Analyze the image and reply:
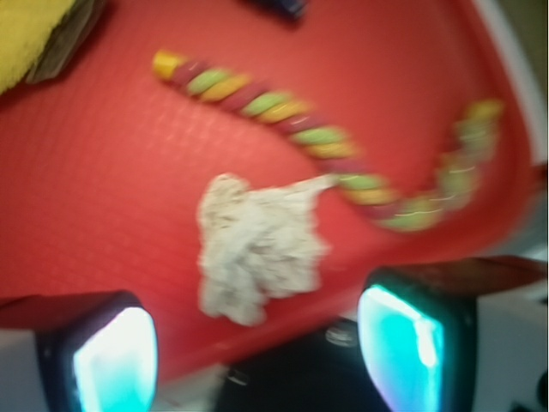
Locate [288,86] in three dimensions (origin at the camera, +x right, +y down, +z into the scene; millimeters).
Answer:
(15, -69, 155)

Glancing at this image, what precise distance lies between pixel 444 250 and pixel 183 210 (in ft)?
0.465

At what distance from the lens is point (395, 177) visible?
6.32 inches

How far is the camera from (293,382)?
0.464 feet

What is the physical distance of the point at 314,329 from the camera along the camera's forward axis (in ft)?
0.463

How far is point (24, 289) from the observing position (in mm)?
150

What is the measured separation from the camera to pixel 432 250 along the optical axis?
14.7 cm

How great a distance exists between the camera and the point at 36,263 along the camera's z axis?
0.150m

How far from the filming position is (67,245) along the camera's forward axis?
0.495ft

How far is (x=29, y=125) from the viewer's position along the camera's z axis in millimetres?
145

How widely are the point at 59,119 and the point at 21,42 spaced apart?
0.137ft

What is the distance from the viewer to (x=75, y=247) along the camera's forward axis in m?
0.151

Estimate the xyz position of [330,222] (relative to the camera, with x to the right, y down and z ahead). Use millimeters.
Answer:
(38, 7, 154)

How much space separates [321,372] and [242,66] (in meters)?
0.167

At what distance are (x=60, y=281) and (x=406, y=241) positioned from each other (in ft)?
0.638

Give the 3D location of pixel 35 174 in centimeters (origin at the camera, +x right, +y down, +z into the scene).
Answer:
(-12.4, -2.0, 14.7)

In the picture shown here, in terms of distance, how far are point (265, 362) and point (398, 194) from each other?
118mm

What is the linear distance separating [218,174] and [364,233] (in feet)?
0.284
